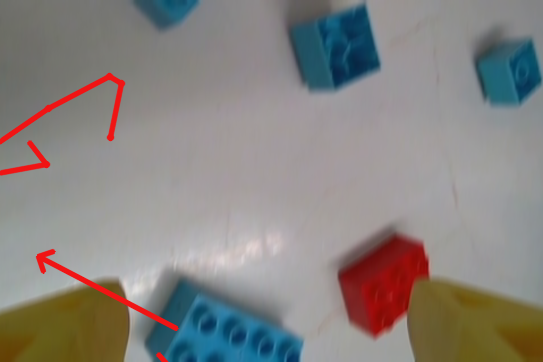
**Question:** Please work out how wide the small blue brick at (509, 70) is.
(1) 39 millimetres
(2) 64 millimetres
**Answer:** (1) 39 millimetres

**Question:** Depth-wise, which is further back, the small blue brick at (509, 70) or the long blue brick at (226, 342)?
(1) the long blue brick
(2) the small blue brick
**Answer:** (2) the small blue brick

